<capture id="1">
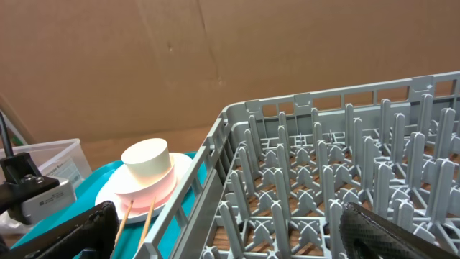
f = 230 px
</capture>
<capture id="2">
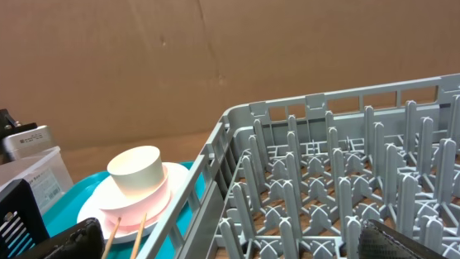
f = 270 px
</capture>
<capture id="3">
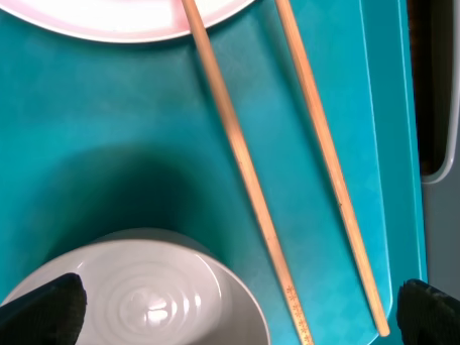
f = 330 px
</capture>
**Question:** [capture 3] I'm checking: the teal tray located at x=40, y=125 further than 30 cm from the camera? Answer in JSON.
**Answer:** {"estimate": false}

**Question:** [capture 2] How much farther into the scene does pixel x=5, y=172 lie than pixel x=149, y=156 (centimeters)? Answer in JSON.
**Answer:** {"estimate_cm": 16.1}

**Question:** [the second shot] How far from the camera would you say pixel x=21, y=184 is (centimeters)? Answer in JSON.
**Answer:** {"estimate_cm": 20.4}

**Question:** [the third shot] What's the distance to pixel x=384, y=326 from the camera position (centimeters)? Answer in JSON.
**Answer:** {"estimate_cm": 20.3}

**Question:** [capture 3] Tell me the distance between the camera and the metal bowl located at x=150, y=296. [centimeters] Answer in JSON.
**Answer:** {"estimate_cm": 17.5}

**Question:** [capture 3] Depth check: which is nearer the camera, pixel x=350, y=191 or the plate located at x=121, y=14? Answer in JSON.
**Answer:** {"estimate": "plate located at x=121, y=14"}

